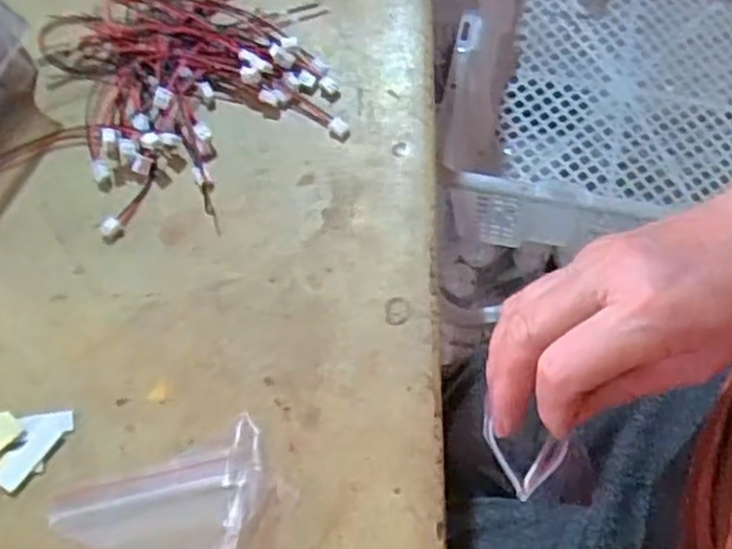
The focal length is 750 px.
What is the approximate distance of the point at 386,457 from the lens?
309 mm

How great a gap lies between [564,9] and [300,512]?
74.8cm

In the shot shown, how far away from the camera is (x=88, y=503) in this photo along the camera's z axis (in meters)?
0.316

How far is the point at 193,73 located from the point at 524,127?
0.519 metres

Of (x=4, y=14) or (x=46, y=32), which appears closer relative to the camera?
(x=4, y=14)

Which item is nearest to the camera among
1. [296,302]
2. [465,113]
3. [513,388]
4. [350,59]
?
[513,388]

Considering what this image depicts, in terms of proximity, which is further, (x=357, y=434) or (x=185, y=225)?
(x=185, y=225)

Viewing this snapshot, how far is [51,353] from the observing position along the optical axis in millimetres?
343

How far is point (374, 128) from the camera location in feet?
1.202

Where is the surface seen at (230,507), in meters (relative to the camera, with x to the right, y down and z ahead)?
(-0.051, 0.091, 0.307)

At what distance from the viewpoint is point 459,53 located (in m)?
0.683

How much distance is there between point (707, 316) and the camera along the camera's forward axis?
258 millimetres

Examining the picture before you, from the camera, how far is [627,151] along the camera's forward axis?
0.789 m

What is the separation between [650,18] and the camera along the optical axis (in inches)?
33.32

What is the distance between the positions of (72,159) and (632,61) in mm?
659

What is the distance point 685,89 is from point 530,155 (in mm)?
199

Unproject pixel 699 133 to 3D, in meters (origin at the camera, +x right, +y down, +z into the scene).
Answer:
(0.370, -0.157, 0.791)

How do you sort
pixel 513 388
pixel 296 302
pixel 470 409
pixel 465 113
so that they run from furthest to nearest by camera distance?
1. pixel 465 113
2. pixel 470 409
3. pixel 296 302
4. pixel 513 388

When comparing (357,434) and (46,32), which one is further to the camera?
(46,32)

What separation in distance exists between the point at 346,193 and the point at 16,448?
17.0 cm

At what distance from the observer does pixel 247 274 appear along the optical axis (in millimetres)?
346

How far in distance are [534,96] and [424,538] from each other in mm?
643

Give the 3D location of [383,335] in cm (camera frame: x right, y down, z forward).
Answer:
(0.9, 2.6, 32.8)
